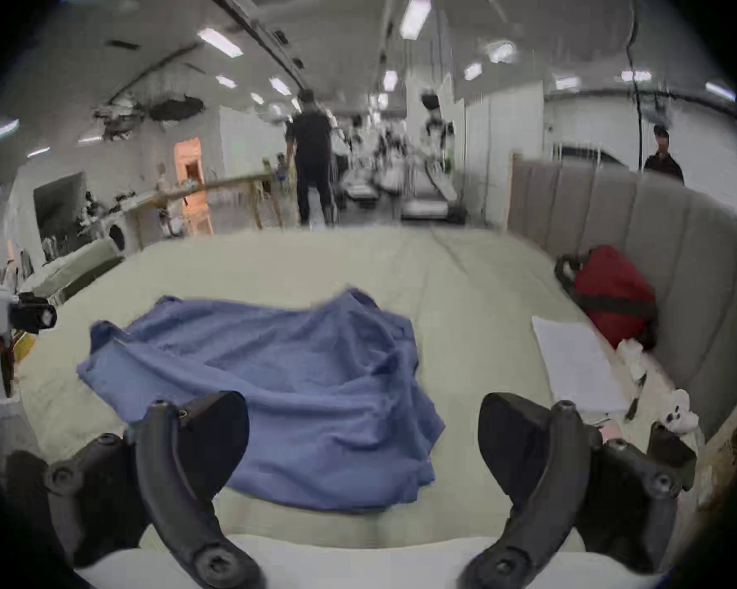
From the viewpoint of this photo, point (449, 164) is 7 feet away.
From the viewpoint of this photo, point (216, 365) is 1 foot away.
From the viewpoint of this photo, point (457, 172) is 12 feet away.
